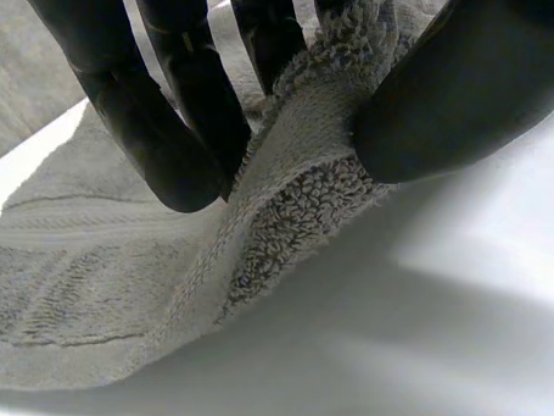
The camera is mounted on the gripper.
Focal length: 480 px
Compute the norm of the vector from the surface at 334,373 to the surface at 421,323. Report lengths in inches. 1.2 in.
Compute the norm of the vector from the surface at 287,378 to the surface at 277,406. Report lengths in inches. 0.3 in.
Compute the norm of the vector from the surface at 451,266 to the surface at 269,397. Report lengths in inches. 2.7 in.
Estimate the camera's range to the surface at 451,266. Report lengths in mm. 150 mm.
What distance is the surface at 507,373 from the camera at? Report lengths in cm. 12.1 cm.
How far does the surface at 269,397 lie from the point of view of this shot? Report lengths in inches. 5.4 in.
